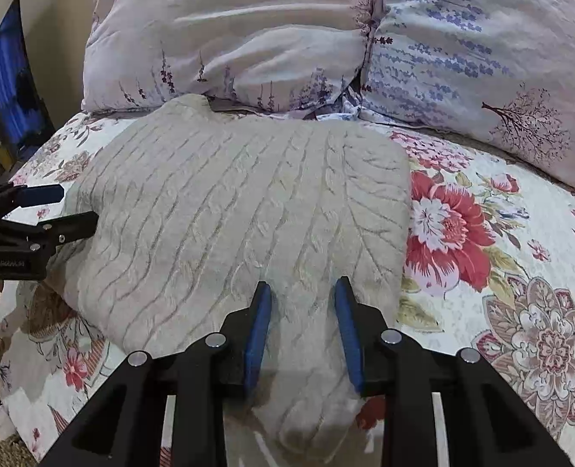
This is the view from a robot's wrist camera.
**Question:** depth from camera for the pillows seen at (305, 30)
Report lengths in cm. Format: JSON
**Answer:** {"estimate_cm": 23.6}

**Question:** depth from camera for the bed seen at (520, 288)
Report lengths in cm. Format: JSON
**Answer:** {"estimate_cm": 14.0}

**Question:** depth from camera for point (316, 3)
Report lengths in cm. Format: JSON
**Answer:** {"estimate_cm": 21.6}

